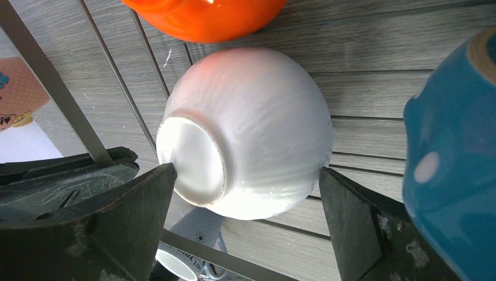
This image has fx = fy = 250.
Should the gripper translate right or left in the image frame to increase separation from the orange bowl at pixel (217, 26)?
(A) right
(B) left
Answer:
(A)
How must the white bowl at pixel (245, 133) translate in the camera frame (left/right, up/down, forward/back) to arrive where the orange bowl at pixel (217, 26) is?
(A) 0.013 m to the left, 0.052 m up and 0.002 m back
(B) 0.013 m to the left, 0.052 m down and 0.002 m back
Answer:
(A)
